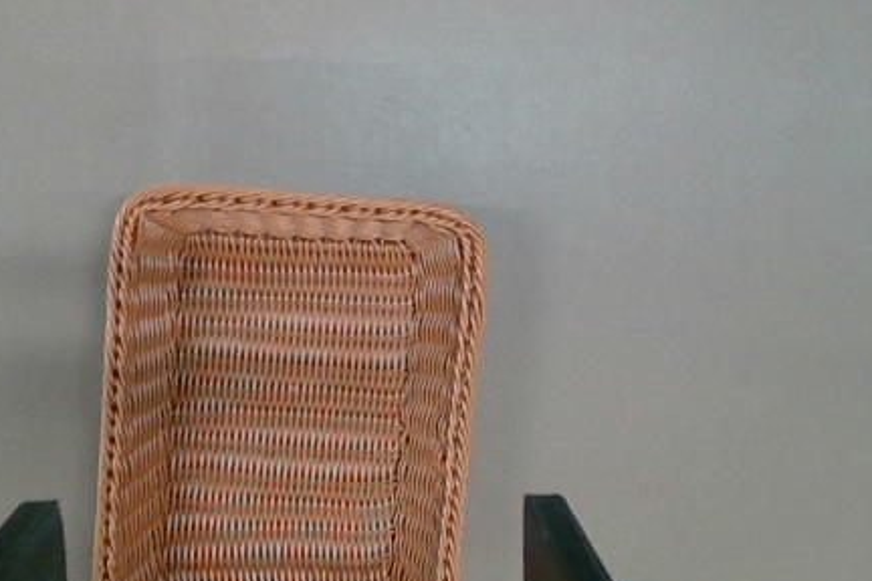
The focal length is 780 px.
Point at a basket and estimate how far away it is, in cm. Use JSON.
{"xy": [293, 333], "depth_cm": 56.9}
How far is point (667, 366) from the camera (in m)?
0.582
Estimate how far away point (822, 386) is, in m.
0.587
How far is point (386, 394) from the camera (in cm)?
57.4
